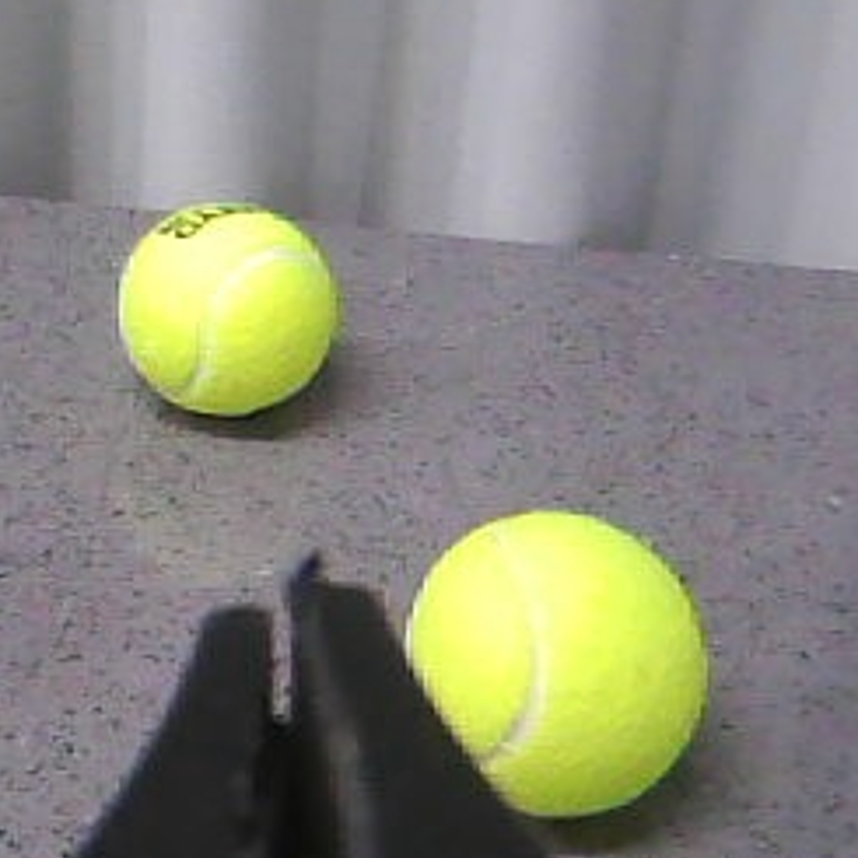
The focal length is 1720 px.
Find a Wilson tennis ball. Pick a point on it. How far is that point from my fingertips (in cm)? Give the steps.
Where the fingertips would meet: pixel (306, 727), depth ≈ 11.7 cm
Wilson tennis ball: pixel (558, 646), depth ≈ 36.7 cm
Ahead = object depth − fingertip depth = 36.7 − 11.7 = 25.0 cm
Right of the fingertips ≈ 6.0 cm
Down from the fingertips ≈ 5.1 cm
Total distance = √(ahead² + right² + down²) = √(25.0² + 6.0² + 5.1²) = 26.2 cm
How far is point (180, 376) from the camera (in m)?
0.519
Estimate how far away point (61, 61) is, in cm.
71.0
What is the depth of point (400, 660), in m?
0.103
